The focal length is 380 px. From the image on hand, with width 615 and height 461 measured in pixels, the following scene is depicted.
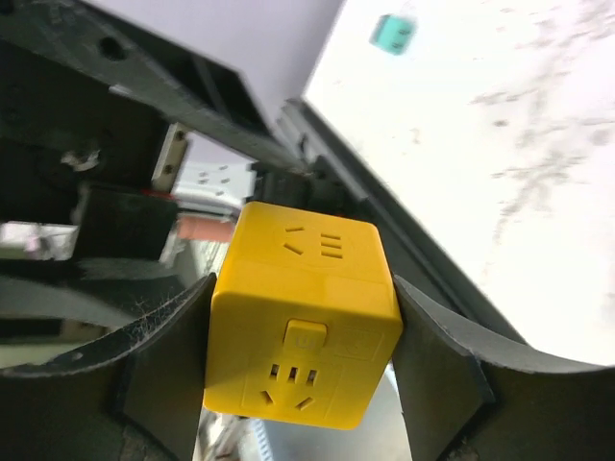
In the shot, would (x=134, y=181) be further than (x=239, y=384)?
Yes

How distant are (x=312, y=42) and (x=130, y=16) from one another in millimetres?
329

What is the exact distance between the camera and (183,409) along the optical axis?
102 mm

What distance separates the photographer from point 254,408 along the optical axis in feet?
0.42

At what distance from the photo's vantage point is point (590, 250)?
0.30m

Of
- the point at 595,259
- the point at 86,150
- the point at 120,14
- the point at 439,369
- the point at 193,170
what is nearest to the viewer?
the point at 439,369

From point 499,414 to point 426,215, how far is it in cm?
40.5

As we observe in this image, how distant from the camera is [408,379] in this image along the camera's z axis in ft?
0.37

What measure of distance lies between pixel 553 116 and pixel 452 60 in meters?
0.15

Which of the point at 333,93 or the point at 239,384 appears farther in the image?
the point at 333,93

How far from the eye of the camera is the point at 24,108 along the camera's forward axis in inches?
5.73

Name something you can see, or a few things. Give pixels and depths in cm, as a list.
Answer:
- yellow cube adapter (306, 318): 11.2 cm
- small teal plug (393, 33): 49.8 cm

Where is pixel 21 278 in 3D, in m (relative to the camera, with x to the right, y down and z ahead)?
(-0.123, 0.020, 0.161)

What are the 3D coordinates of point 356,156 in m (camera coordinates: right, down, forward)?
(0.077, -0.115, 0.575)

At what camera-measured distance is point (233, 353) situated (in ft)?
0.39

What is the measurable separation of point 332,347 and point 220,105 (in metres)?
0.10

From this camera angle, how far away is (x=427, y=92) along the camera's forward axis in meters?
0.47

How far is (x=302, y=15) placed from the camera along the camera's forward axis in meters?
0.70
